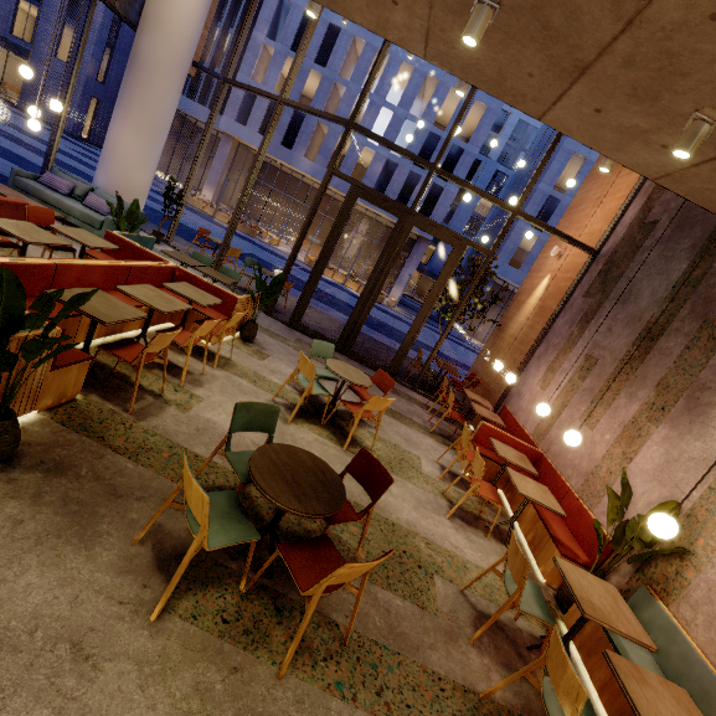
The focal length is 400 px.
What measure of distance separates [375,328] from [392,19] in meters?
14.2

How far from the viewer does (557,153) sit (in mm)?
29501

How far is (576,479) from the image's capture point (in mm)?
5713

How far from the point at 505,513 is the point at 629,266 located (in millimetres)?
4976

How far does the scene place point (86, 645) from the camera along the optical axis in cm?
202

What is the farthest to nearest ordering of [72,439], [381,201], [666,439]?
[381,201] > [666,439] > [72,439]

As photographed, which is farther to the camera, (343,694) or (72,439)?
(72,439)

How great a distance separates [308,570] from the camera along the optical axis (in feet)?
8.33

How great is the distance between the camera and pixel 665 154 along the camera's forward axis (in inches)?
160

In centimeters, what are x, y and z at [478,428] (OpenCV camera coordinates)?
(205, 121, 677)

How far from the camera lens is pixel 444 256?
5591cm

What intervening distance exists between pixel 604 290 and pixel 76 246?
33.2ft

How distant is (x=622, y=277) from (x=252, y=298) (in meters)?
6.66

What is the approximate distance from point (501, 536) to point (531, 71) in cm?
526

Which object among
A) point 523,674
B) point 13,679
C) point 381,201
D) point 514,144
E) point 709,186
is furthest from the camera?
point 514,144

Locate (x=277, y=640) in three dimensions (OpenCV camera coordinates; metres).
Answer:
(-0.52, 1.81, 2.51)

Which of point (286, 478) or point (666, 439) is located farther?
point (666, 439)

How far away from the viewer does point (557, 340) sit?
27.5 feet

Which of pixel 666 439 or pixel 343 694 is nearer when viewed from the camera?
pixel 343 694

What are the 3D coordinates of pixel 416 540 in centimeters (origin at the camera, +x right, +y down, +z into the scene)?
(62, 194, 419)

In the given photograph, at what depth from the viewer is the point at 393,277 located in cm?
4026

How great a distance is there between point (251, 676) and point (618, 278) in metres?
8.12

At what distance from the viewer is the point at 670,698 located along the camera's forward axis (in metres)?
2.58
